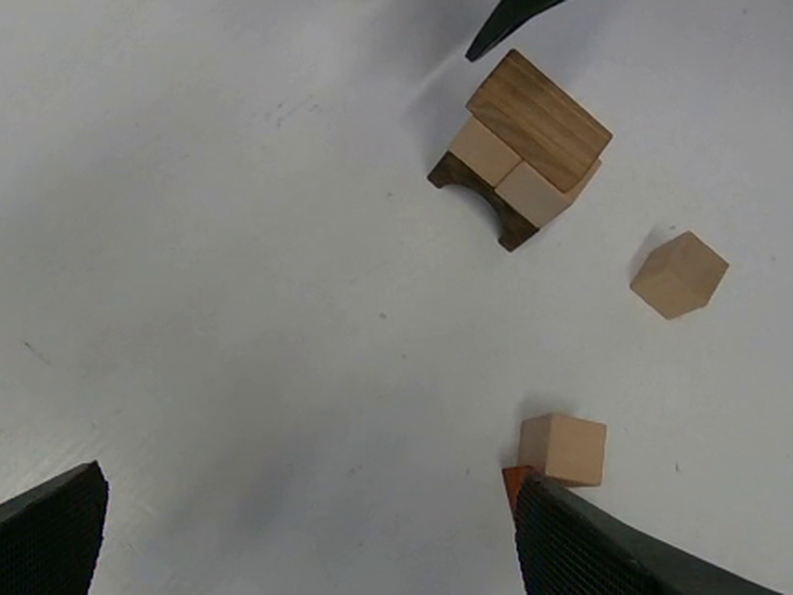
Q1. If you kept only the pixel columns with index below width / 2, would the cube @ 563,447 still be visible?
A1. no

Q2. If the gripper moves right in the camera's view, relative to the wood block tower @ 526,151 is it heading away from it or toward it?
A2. toward it

